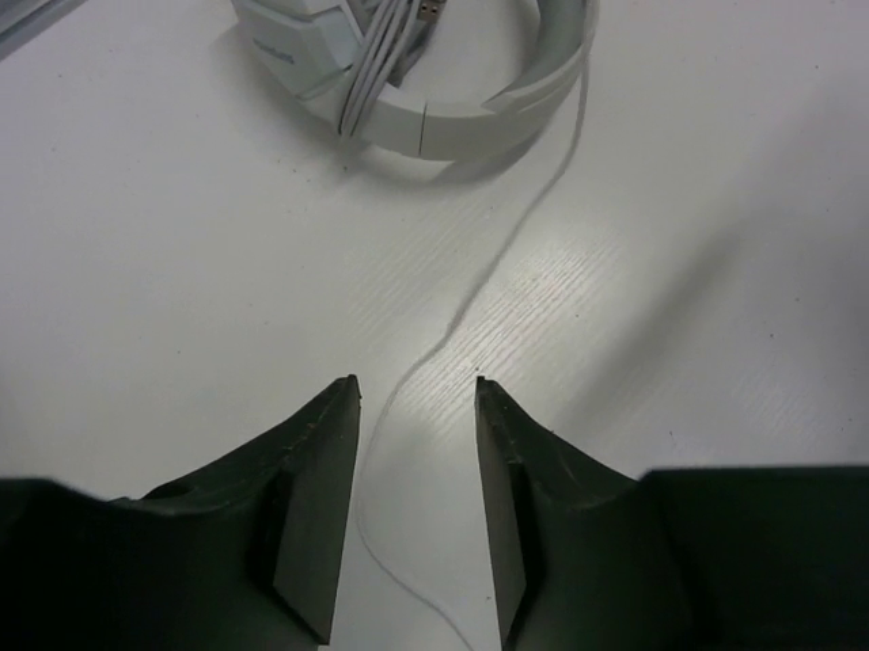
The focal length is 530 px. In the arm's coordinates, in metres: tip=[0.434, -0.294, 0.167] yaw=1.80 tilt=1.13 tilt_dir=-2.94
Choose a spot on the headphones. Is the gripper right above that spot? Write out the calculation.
Headphones: pixel (342, 54)
Going straight down, the gripper lands at: (413, 430)
Gap right in the image ≈ -0.035 m
Gap up in the image ≈ 0.177 m
Image right, in the arm's axes = (cos(yaw), sin(yaw)) = (cos(1.80), sin(1.80)) = (-0.227, 0.974)
Image up, in the arm's axes = (-sin(yaw), cos(yaw)) = (-0.974, -0.227)
Move = gap right × image right + gap up × image up = -0.035 × (-0.227, 0.974) + 0.177 × (-0.974, -0.227) = (-0.164, -0.074) m
New position = tip + move = (0.434, -0.294) + (-0.164, -0.074) = (0.270, -0.368) m
Distance to move = √((-0.164)² + (-0.074)²) = 0.180 m
Lined up (within 0.02 m)? 0.180 ≥ 0.02, so no
